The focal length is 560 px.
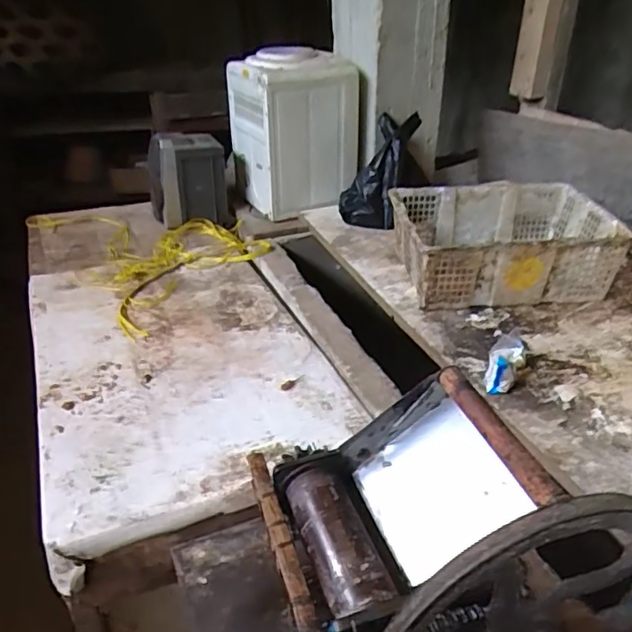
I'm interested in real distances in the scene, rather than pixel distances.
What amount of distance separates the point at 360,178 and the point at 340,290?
337 millimetres

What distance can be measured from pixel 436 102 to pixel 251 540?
1.481m

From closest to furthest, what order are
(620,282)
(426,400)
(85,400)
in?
(426,400)
(85,400)
(620,282)

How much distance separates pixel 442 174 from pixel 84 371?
61.39 inches

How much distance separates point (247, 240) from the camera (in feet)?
5.403

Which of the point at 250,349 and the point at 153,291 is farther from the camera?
the point at 153,291

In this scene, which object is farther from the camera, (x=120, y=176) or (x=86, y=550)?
(x=120, y=176)

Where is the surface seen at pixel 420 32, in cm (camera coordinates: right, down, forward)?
(29.3, -79.3, 157.1)

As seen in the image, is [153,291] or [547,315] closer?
[547,315]

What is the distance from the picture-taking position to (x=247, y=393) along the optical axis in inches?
41.66

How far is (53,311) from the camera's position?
1.321 m

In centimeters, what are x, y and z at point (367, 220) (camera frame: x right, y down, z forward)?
(14.7, -27.2, 160.4)

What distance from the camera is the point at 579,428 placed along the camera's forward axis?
92.8 centimetres

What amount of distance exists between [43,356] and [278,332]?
491 mm

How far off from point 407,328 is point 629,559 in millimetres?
800

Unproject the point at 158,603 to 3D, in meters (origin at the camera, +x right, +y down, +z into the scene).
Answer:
(-0.353, 0.645, 1.257)

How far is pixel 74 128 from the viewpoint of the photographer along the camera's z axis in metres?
2.577

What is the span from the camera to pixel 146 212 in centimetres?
177.6

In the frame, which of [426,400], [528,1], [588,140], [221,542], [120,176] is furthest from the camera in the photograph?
[120,176]

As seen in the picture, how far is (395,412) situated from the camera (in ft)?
1.839

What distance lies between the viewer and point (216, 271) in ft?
4.864

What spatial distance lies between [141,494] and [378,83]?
1377 mm

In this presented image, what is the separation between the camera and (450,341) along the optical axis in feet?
3.765
